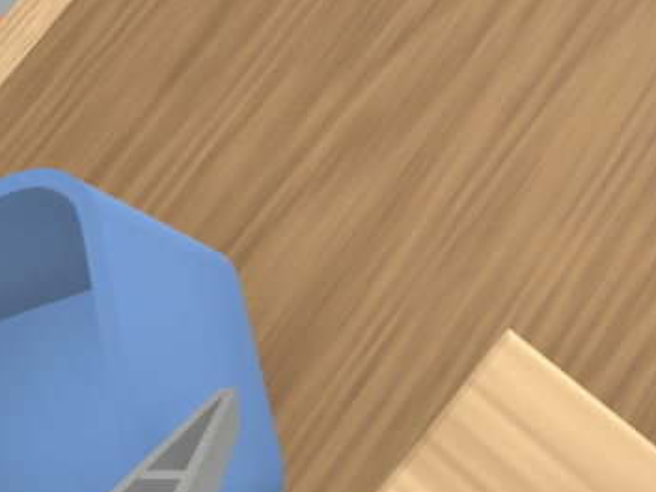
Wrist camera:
What is the distance between the camera and the bin at (6, 399)?
about 201 millimetres
How far back from the lens is the spot at pixel (427, 388)?
about 176 millimetres
what is distance between the spot at pixel (308, 401) and the spot at pixel (619, 438)
about 89 millimetres
How far off is the spot at pixel (353, 412) from whoever took this picture?
about 179 millimetres
Give an estimate of the distance between the bin at (6, 399) and the spot at pixel (245, 366).
about 74 millimetres
